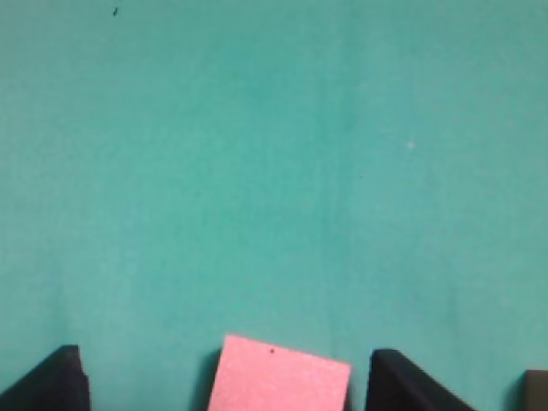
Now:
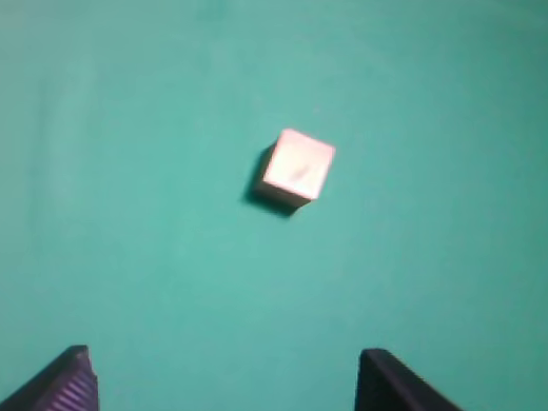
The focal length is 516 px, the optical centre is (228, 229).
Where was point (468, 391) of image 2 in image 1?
out of view
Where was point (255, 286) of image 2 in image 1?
out of view
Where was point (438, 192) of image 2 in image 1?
out of view
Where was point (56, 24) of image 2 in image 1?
[112, 179]
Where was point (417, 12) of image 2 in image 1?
out of view
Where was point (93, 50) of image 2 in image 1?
[177, 212]
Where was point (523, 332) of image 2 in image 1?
out of view
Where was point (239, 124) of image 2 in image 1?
[477, 311]
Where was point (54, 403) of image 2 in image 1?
on the gripper
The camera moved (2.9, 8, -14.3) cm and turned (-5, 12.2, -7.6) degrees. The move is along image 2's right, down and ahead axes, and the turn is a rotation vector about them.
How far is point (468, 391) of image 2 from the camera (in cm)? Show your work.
In image 1: out of view, so can't triangulate
Depth by eye ≈ 30.6 cm
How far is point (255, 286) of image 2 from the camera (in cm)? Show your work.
In image 1: out of view, so can't triangulate
Depth by eye ≈ 29.5 cm
